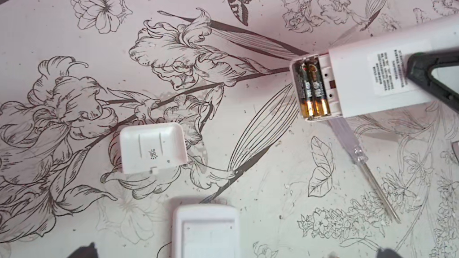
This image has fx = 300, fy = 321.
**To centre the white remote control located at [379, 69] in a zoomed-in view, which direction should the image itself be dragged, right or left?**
left

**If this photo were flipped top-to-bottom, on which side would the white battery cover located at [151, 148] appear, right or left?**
left

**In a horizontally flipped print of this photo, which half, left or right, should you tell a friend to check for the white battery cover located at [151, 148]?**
right

